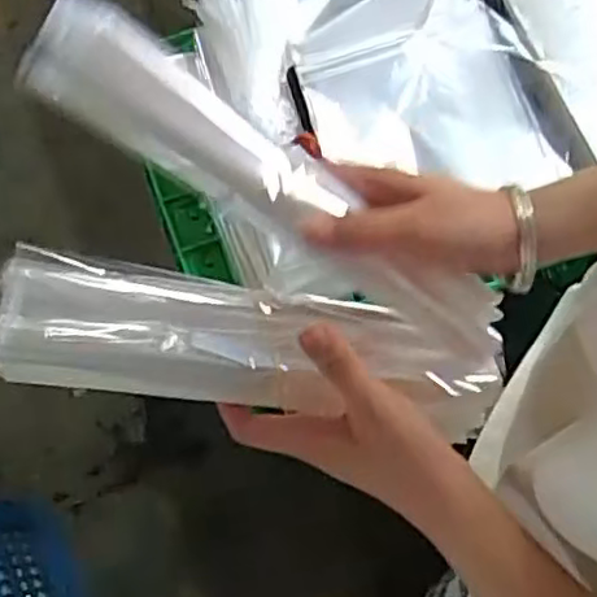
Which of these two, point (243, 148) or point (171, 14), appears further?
point (171, 14)

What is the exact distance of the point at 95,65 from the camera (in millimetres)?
375

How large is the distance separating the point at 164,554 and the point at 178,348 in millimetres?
991

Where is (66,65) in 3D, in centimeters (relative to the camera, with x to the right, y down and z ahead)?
(-10.8, -10.9, 37.4)

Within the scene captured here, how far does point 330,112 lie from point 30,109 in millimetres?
998

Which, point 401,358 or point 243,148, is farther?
point 401,358

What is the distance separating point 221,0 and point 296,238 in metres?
0.469

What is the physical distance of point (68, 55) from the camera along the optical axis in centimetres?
37.4

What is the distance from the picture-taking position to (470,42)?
2.488ft

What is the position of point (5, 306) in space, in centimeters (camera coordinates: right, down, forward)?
(-14.3, 0.4, 40.0)

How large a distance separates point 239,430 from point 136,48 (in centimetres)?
20.2

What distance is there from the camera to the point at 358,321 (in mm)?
453

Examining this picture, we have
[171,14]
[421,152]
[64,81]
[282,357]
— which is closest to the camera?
[64,81]

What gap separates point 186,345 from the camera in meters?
0.410

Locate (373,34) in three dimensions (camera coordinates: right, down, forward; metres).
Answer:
(0.073, -0.257, 0.768)

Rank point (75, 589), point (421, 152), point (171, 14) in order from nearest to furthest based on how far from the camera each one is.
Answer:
point (421, 152) → point (75, 589) → point (171, 14)

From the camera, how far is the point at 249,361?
41.6 centimetres

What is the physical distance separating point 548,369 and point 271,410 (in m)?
0.153

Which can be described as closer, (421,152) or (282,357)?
(282,357)

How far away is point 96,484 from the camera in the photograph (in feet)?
4.484

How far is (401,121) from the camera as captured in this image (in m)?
0.750

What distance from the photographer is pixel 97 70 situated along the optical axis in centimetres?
37.5

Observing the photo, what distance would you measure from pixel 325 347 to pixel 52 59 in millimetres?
187
